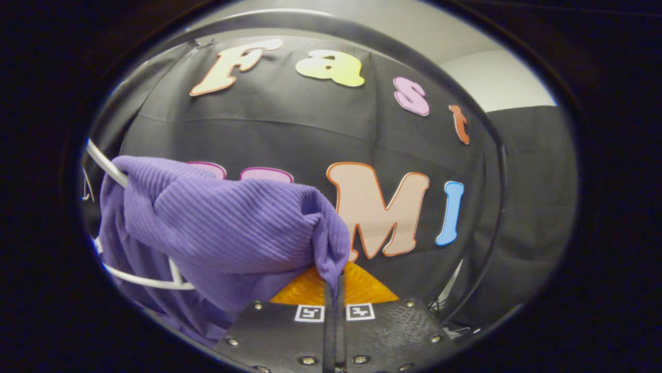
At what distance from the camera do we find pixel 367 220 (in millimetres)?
401

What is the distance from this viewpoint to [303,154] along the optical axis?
1.215ft

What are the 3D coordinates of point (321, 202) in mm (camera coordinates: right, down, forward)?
(-8, 10, 127)

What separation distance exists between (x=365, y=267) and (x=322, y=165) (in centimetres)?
34.1

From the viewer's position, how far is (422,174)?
1.547 feet

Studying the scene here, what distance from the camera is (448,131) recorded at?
0.591m

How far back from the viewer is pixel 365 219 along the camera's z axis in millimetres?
399

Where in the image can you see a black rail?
[393,49]

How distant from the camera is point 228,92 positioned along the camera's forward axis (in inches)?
12.65

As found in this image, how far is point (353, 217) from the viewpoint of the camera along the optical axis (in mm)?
388

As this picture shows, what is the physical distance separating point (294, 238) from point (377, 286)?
0.068 metres

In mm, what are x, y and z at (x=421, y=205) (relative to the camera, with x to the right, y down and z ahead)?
(288, 52, 475)

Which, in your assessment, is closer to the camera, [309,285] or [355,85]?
[309,285]

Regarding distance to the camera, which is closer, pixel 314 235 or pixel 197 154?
pixel 314 235

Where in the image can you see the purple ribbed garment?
(227, 223)

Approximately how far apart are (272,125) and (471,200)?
90.9cm

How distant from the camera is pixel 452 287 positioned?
29.18 inches

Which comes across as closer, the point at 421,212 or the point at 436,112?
the point at 421,212

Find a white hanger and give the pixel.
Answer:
(139,280)

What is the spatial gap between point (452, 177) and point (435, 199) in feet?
0.536
